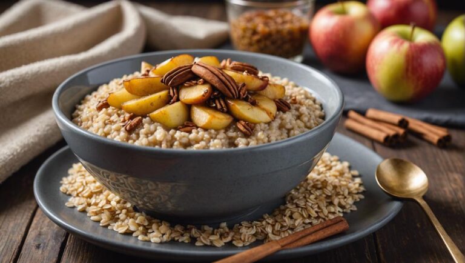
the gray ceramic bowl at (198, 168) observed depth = 19.8 inches
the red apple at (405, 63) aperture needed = 2.9 inches
